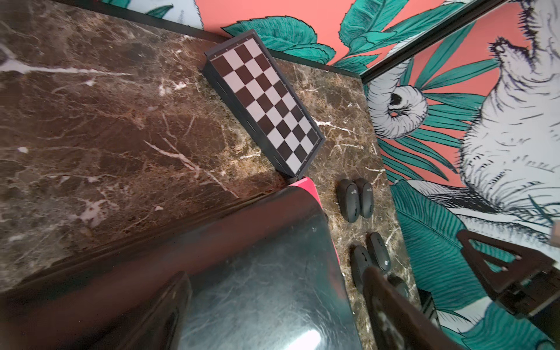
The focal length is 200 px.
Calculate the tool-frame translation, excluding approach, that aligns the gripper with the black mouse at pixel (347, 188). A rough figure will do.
17 cm right / 15 cm down

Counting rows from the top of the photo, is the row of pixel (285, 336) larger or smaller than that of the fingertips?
larger

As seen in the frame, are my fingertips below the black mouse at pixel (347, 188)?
yes

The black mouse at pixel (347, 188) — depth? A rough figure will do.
45 cm

